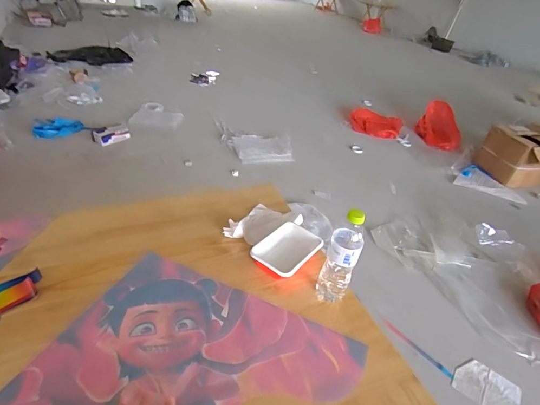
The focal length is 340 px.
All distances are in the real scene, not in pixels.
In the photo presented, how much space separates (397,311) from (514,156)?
146.2cm

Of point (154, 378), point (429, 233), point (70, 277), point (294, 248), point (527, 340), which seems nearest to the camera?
point (154, 378)

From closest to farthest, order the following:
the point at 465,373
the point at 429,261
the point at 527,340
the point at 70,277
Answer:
1. the point at 70,277
2. the point at 465,373
3. the point at 527,340
4. the point at 429,261

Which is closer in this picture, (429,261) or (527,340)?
(527,340)

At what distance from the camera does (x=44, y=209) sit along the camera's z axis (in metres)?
1.916

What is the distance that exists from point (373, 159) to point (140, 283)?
2.153 meters

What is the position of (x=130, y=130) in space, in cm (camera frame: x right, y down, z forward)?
(-105.1, -54.0, 258.3)

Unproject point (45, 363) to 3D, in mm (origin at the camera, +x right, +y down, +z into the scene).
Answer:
(-393, 280, 600)

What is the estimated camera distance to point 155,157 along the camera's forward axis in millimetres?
2354

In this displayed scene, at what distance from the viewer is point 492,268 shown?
1643mm

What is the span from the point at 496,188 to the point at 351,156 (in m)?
0.987

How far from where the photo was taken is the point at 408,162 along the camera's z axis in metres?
2.559

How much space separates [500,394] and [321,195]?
4.123 feet

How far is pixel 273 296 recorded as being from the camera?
767 mm

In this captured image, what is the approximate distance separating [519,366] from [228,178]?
1688mm

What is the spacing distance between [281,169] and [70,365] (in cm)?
179.9

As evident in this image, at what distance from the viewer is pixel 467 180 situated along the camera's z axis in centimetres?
240.4

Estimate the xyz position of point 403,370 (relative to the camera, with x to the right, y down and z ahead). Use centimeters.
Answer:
(26.4, 33.2, 68.1)

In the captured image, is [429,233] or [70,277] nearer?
[70,277]

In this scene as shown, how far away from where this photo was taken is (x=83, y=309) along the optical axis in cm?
69.3

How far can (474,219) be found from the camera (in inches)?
73.49

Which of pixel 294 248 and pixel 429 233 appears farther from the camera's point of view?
pixel 429 233

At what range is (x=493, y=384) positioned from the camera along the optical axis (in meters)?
1.226
